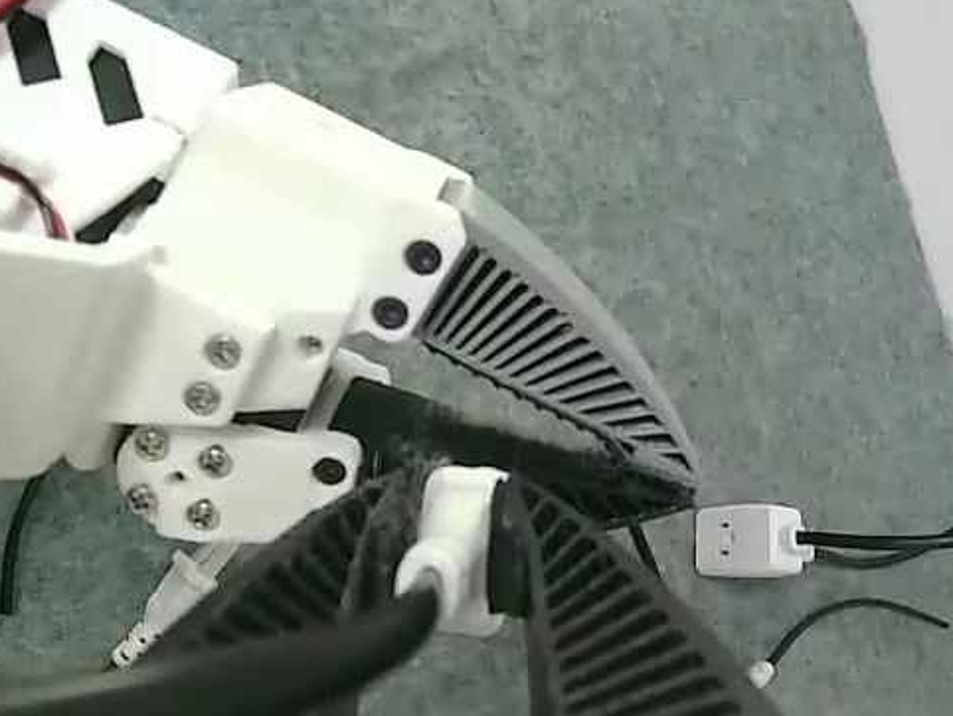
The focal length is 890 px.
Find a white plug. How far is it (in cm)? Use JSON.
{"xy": [740, 538], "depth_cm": 38.5}
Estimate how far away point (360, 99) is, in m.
0.381
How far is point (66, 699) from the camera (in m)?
0.063
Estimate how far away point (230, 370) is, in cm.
13.1
